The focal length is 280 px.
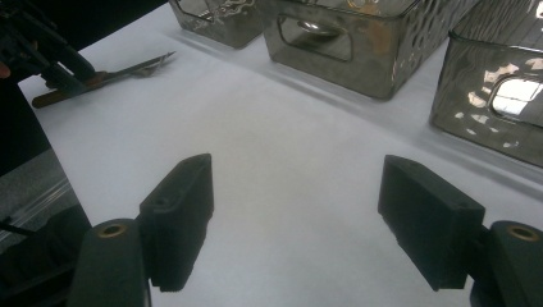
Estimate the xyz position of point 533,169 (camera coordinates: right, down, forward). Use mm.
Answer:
(170, 10, 179)

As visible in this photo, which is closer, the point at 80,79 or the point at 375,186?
the point at 375,186

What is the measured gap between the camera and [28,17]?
12.46 inches

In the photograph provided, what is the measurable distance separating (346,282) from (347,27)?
18.1cm

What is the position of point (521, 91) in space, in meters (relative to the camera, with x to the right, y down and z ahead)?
(0.141, -0.035, 0.155)

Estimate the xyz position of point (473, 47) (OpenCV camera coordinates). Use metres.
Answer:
(0.115, -0.060, 0.157)

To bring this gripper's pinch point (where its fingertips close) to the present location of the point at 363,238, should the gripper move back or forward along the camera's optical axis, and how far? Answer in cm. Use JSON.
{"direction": "forward", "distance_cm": 6.4}

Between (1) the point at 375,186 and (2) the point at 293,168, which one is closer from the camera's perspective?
(1) the point at 375,186

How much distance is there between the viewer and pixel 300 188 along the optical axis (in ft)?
0.687

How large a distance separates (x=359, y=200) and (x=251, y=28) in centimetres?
26.2

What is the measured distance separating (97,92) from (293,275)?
34.9cm

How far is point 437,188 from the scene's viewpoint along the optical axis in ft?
0.245

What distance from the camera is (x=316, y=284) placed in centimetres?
16.5

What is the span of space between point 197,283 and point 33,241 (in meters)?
0.261

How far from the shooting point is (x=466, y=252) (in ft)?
0.225

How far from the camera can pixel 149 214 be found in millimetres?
65

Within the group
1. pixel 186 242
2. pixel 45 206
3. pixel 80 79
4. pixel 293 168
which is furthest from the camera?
pixel 45 206

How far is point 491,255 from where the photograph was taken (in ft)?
0.200

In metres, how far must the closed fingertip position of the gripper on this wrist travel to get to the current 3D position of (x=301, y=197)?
0.096

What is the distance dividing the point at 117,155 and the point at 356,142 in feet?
0.756

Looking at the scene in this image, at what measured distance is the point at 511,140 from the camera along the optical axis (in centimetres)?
17.7

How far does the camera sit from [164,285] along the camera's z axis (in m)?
0.070

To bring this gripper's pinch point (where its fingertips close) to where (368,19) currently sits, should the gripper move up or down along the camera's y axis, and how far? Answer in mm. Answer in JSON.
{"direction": "up", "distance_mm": 102}

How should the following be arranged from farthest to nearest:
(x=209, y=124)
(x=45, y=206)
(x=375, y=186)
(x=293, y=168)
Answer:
1. (x=45, y=206)
2. (x=209, y=124)
3. (x=293, y=168)
4. (x=375, y=186)

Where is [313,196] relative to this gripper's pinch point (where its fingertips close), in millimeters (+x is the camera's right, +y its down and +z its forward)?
(22, 25, 91)

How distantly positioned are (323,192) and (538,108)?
5.26 inches

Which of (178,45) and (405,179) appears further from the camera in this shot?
(178,45)
